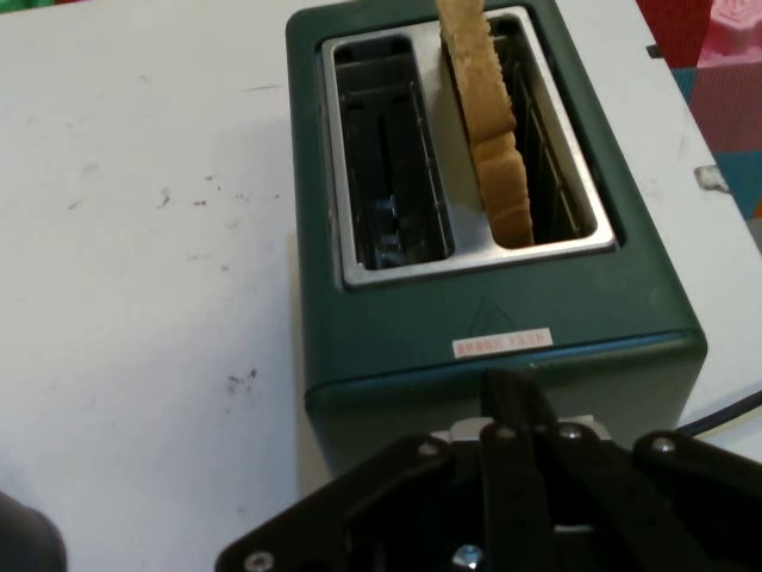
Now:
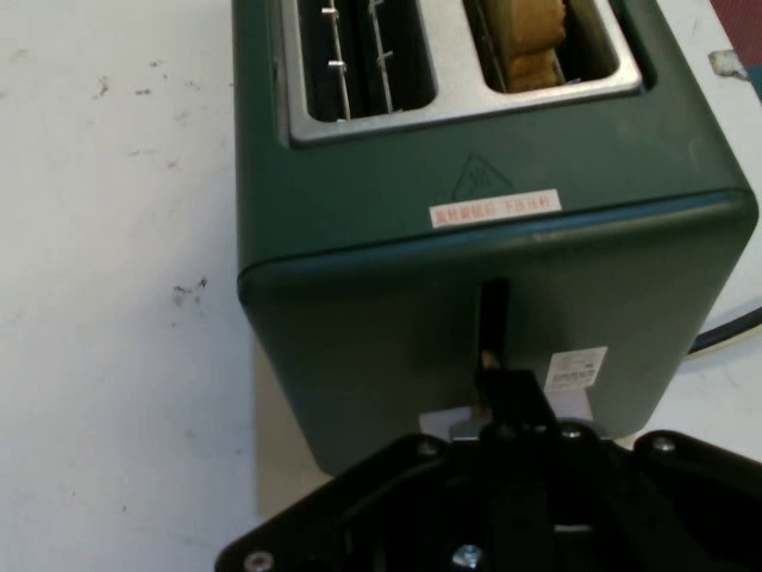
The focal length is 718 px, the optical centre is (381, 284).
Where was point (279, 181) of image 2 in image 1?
[336, 318]
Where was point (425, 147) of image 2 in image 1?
[448, 291]
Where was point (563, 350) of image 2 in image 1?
hidden
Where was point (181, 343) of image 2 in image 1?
[234, 428]
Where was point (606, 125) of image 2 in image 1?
[587, 276]
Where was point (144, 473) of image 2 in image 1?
[203, 546]
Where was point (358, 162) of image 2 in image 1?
[397, 303]
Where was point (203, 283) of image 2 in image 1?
[253, 373]
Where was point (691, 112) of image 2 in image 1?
[653, 265]
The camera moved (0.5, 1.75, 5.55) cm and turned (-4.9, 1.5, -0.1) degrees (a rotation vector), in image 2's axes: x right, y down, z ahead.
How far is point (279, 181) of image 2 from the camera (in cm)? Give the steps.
In image 1: (336, 318)
Lens distortion: small
Without the rotation = (336, 318) rotated by (4.9, -1.5, 0.1) degrees = (317, 256)
Parallax in y = 256 - 181 = 75 px
Pixels from centre = 256 - 284 = -28 px
Depth = (focal length * move down - pixels from centre * move ahead) / parallax = (718 * 1.75 - (-28) * 5.55) / 75 = (1256.5 - (-155.4)) / 75 = 1411.9 / 75 = 18.8 cm
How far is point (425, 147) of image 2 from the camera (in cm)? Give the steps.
In image 1: (448, 291)
Lens distortion: small
Without the rotation = (448, 291) rotated by (4.9, -1.5, 0.1) degrees = (429, 230)
Parallax in y = 230 - 147 = 83 px
Pixels from centre = 230 - 284 = -54 px
Depth = (focal length * move down - pixels from centre * move ahead) / parallax = (718 * 1.75 - (-54) * 5.55) / 83 = (1256.5 - (-299.7)) / 83 = 1556.2 / 83 = 18.7 cm
